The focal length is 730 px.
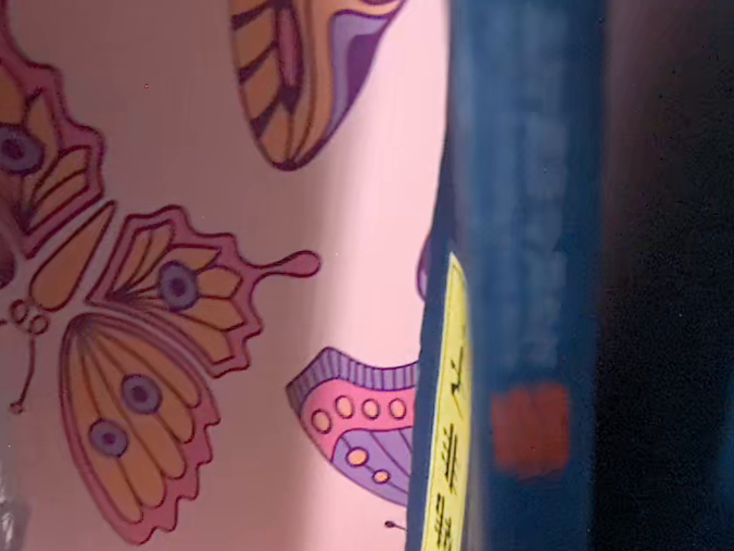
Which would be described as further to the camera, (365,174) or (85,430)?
(85,430)

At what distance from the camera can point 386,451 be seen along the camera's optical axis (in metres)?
0.44

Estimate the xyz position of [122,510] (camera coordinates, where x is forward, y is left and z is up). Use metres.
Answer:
(0.465, 0.135, -0.128)

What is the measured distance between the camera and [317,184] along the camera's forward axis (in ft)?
1.13

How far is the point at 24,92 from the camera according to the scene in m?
0.32

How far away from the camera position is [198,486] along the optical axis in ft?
1.50

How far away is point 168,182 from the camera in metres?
0.35

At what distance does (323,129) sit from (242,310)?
101mm

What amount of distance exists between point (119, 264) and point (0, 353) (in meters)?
0.08

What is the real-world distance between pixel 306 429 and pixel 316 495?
0.05 meters

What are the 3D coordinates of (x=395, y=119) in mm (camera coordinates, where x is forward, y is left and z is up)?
(326, -15, 63)

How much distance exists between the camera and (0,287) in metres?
0.38

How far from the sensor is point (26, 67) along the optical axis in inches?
12.57

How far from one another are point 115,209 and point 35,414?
0.13 meters

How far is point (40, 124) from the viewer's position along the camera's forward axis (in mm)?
332

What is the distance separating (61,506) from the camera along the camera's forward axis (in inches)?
18.12

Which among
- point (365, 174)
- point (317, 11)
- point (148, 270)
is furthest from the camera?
point (148, 270)

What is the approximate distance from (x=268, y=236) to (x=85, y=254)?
3.15 inches

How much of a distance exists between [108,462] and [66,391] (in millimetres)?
51

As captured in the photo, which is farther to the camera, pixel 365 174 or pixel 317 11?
pixel 365 174

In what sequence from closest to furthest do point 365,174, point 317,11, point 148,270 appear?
point 317,11
point 365,174
point 148,270

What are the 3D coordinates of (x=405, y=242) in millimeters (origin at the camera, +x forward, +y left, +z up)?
(362, -22, 15)
